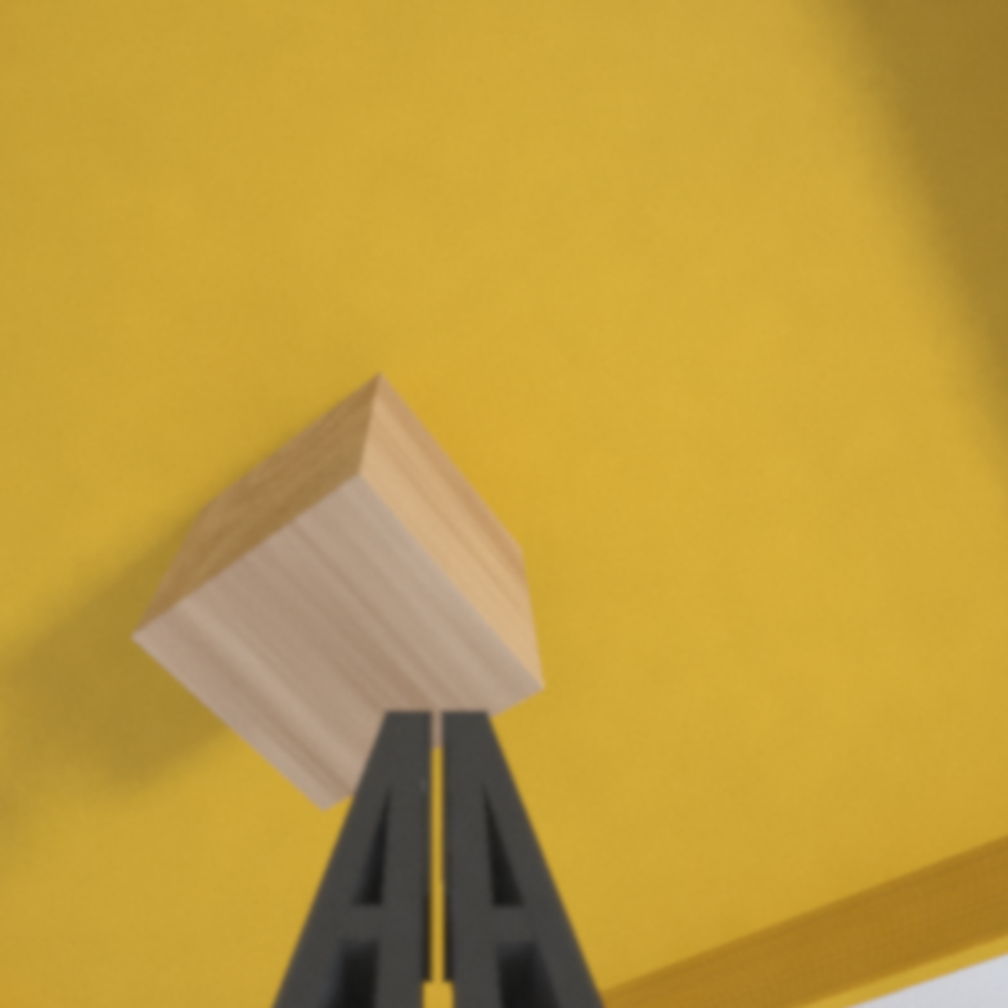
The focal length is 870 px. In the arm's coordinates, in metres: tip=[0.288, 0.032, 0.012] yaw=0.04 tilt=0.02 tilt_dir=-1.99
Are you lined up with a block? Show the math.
Block: at (346, 597)
Where the gripper would land: (438, 609)
Error right in the image ≈ -0.012 m
Error up in the image ≈ 0.002 m
Image right, in the arm's axes = (cos(yaw), sin(yaw)) = (cos(0.04), sin(0.04)) = (0.999, 0.040)
Image up, in the arm's axes = (-sin(yaw), cos(yaw)) = (-0.040, 0.999)
Move = error right × image right + error up × image up = -0.012 × (0.999, 0.040) + 0.002 × (-0.040, 0.999) = (-0.012, 0.002) m
New position = tip + move = (0.288, 0.032) + (-0.012, 0.002) = (0.276, 0.034) m
Length of the move = √((-0.012)² + 0.002²) = 0.012 m
Lined up (within 0.02 m)? 0.012 < 0.02, so yes
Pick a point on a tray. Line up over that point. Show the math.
Tray: at (624, 269)
Where the gripper would land: (438, 609)
Error right in the image ≈ 0.028 m
Error up in the image ≈ 0.036 m
Image right, in the arm's axes = (cos(yaw), sin(yaw)) = (cos(0.04), sin(0.04)) = (0.999, 0.040)
Image up, in the arm's axes = (-sin(yaw), cos(yaw)) = (-0.040, 0.999)
Move = error right × image right + error up × image up = 0.028 × (0.999, 0.040) + 0.036 × (-0.040, 0.999) = (0.027, 0.037) m
New position = tip + move = (0.288, 0.032) + (0.027, 0.037) = (0.315, 0.069) m
Length of the move = √(0.027² + 0.037²) = 0.046 m
Lined up to begin with (within 0.02 m)? 0.046 ≥ 0.02, so no
